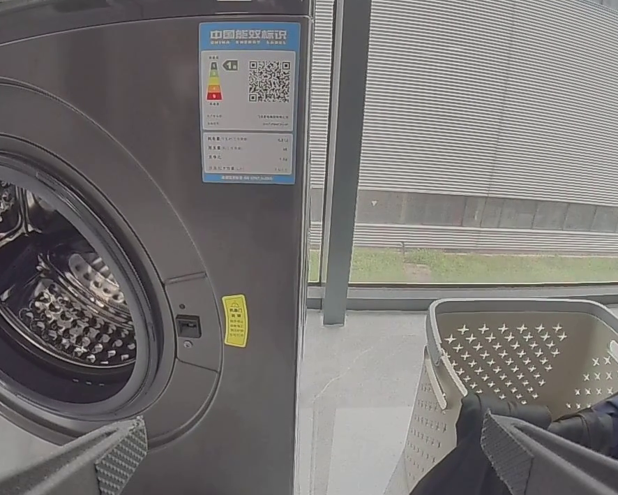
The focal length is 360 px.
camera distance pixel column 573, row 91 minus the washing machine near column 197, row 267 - 66.3 centimeters
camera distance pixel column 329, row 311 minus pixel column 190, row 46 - 85.3 centimeters
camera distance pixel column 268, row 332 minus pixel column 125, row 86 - 8.7 centimeters
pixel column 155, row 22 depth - 20.2 centimeters
